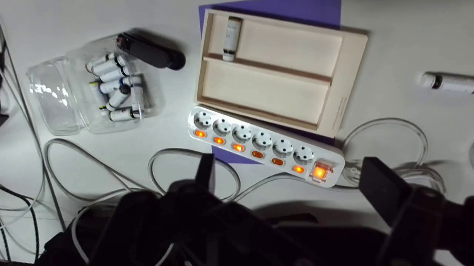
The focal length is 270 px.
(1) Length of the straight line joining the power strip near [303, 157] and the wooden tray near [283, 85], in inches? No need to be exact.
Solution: Looks like 6 inches.
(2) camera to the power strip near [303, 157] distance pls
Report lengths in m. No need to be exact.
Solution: Approximately 0.53 metres.
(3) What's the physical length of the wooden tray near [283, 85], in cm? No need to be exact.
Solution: I'd guess 29 centimetres.
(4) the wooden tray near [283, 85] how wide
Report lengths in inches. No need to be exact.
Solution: That'd be about 7 inches.
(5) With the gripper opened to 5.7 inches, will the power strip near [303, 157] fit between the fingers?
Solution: yes
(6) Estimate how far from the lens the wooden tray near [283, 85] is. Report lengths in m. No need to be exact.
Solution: The camera is 0.52 metres from the wooden tray near [283, 85].
